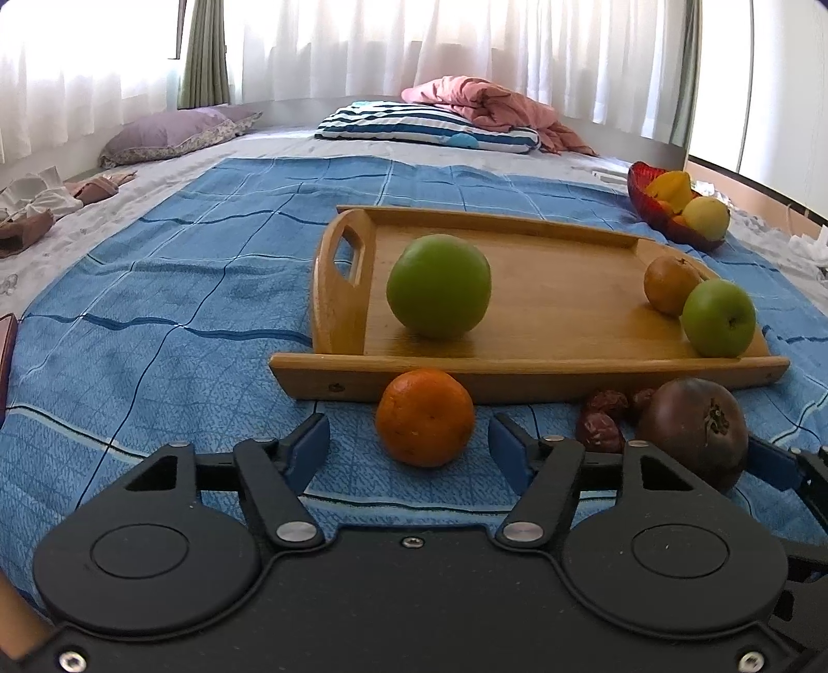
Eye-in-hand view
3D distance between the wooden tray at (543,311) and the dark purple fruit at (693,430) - 6 in
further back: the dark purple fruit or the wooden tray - the wooden tray
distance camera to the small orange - 6 in
